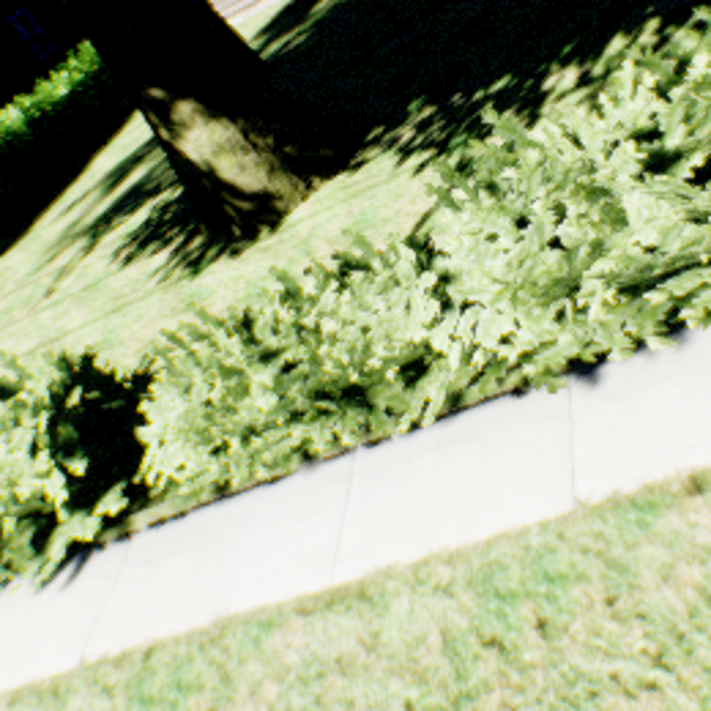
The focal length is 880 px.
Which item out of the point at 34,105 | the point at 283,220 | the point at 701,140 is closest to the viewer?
the point at 701,140

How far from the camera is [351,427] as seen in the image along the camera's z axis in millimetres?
6937

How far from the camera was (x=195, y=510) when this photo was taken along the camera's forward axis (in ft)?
25.5

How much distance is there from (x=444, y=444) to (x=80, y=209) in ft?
46.3

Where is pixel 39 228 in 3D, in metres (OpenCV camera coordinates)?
(-6.65, -2.88, 19.28)

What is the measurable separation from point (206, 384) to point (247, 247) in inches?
173

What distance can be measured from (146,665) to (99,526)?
1.65 m

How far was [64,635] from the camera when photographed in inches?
301

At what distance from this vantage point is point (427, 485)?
6256 millimetres

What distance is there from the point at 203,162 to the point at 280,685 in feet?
23.6

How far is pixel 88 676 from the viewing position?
278 inches

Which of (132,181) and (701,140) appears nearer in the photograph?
(701,140)

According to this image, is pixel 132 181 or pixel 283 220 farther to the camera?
pixel 132 181

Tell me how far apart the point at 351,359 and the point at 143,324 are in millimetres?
5718

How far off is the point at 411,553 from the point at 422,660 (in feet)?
2.46

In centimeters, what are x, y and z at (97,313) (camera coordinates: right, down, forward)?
(-364, -74, 1311)

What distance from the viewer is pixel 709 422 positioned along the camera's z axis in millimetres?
5133

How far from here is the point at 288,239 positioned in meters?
11.1

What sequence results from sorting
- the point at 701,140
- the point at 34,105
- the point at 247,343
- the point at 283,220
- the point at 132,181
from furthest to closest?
the point at 34,105 → the point at 132,181 → the point at 283,220 → the point at 247,343 → the point at 701,140

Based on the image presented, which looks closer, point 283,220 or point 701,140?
point 701,140

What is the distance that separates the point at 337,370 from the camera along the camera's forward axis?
698 cm

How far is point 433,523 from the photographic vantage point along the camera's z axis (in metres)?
5.98

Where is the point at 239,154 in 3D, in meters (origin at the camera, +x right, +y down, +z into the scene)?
(-1.49, -2.65, 11.23)
